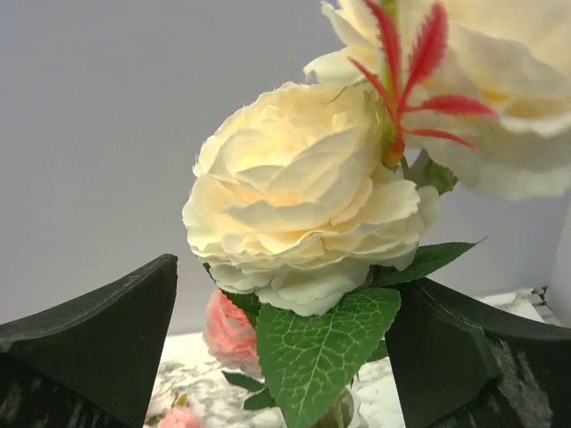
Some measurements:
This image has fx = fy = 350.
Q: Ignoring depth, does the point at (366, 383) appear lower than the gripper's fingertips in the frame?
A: yes
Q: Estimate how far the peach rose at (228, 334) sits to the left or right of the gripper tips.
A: left by 1.1 in
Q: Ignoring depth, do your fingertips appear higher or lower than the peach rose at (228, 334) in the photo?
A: higher
